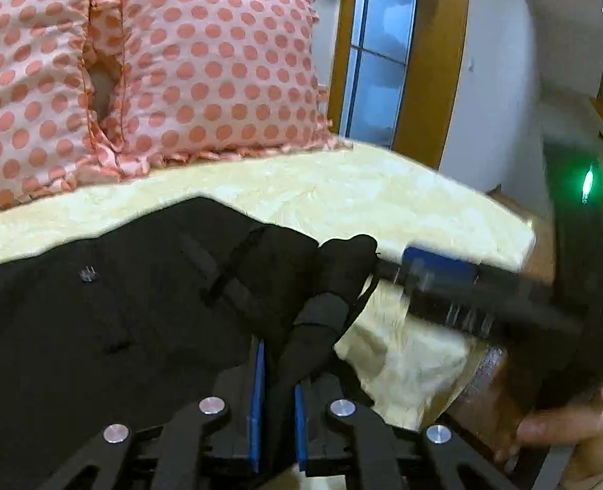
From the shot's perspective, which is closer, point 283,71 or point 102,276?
point 102,276

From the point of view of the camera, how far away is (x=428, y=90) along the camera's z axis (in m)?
1.539

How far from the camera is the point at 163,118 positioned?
0.420m

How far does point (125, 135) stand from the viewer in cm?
42.2

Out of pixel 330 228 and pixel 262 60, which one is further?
pixel 262 60

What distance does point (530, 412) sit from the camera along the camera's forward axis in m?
0.121

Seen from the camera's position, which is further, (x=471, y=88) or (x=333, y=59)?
(x=471, y=88)

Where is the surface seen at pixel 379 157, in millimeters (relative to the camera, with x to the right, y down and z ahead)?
(161, -181, 614)

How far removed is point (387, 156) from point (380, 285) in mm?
466

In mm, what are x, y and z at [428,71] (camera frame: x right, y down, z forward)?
(742, -1006, 1502)

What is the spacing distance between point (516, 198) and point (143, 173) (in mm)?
4217

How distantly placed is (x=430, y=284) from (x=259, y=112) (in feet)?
1.484

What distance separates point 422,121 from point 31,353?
1879 millimetres

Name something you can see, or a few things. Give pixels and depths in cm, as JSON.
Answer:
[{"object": "pillows", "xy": [77, 76], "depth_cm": 33.1}, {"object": "yellow bedspread", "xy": [331, 188], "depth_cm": 42.5}, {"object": "black pants", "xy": [52, 325], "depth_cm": 13.3}]

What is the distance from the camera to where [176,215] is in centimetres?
23.9

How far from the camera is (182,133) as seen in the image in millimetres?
439

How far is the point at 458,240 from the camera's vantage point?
0.346 m

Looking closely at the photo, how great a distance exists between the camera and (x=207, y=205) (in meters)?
0.253
